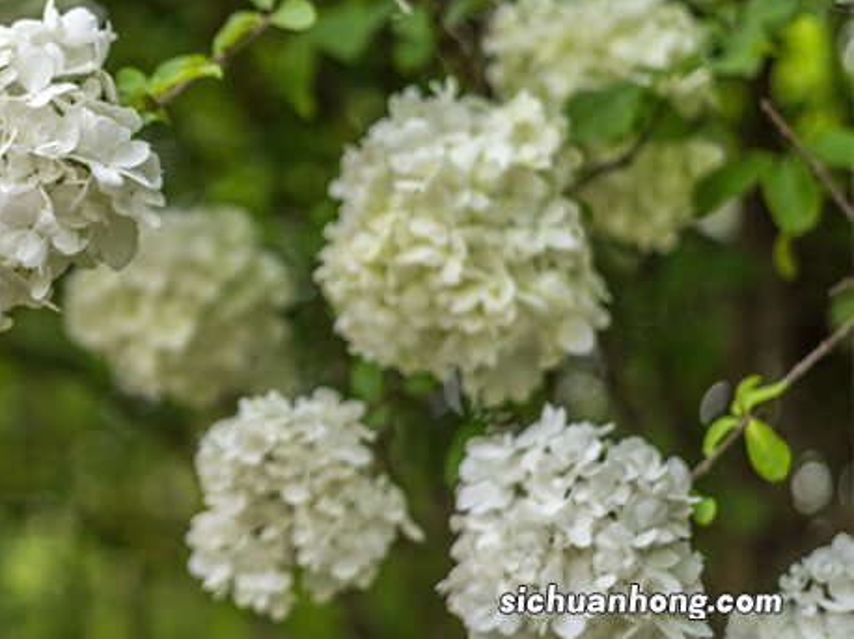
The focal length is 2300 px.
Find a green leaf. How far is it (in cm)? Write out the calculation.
Position in the image: (608, 112)
Edges: (569, 122), (655, 101)
Apparent size = sqrt((655 - 569)^2 + (122 - 101)^2) = 89 px
Real size: about 4.0 cm
Depth = focal length * real size / apparent size = 2300 * 4.0 / 89 = 103.4 cm
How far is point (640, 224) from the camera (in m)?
1.094
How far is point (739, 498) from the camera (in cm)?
136.6
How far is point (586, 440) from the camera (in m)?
0.907
